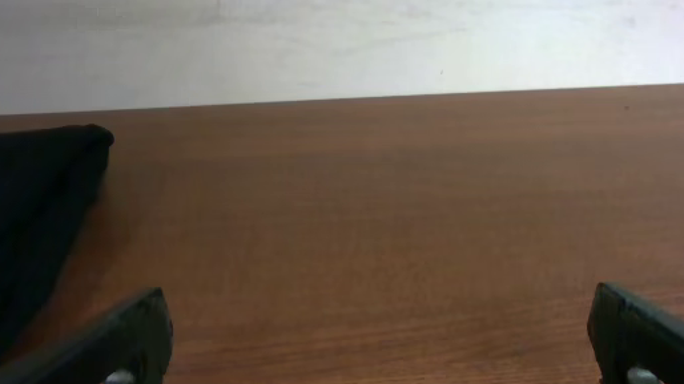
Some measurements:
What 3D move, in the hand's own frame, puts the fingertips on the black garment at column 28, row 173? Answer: Left by 10.6 in, down by 3.3 in, forward by 8.5 in.
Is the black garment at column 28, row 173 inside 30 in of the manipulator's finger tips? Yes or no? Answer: Yes.
